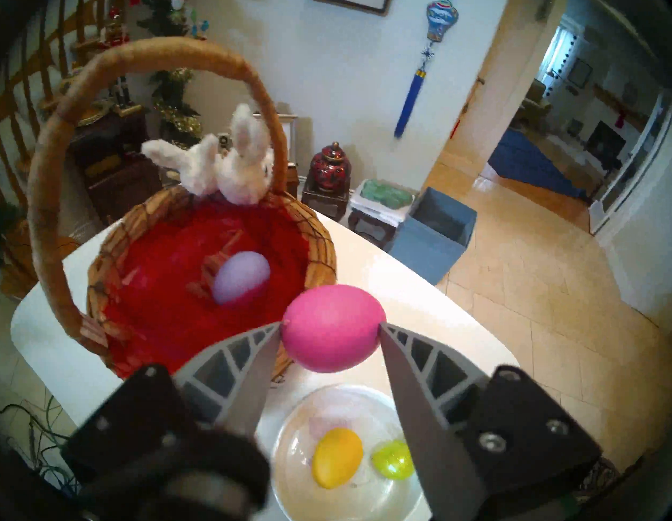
Taking depth into account, the smooth pink plastic egg at column 332, row 327 and the spot at pixel column 441, row 465 are 6.3 cm apart.
By my estimate, the smooth pink plastic egg at column 332, row 327 is 11.1 cm from the camera.
The distance between the camera and the spot at pixel column 161, row 255 comes out to 23.7 cm.
The spot at pixel column 514, row 99 lies at roughly 188.3 cm from the camera.
In terms of distance to the camera, between the spot at pixel column 441, row 465 and the spot at pixel column 474, row 308 the larger belongs to the spot at pixel column 474, row 308.
From where the picture was taken, the spot at pixel column 272, row 63 is about 113.9 cm away.
The Euclidean distance from the spot at pixel column 508, row 330 to the spot at pixel column 193, row 218 measures 163.1 cm.
The photo places the spot at pixel column 508, row 330 at a depth of 137.2 cm.
